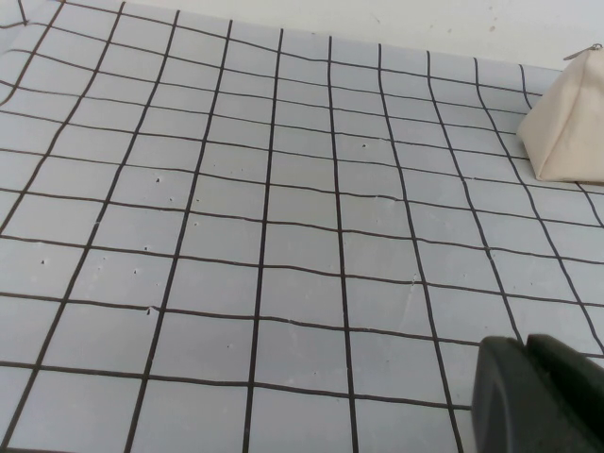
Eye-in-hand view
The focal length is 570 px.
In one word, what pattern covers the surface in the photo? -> Grid
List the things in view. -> Beige fabric-like object, dark gripper fingers, pale surface with black lines
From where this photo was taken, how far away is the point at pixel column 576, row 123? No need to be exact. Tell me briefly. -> Its depth is about 509 mm.
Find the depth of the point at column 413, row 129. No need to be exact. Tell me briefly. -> 565 mm, roughly.
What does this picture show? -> A robot gripper's dark fingers are at the lower right over a pale surface marked with crossing black lines, with a beige, fabric-like object at the upper right.
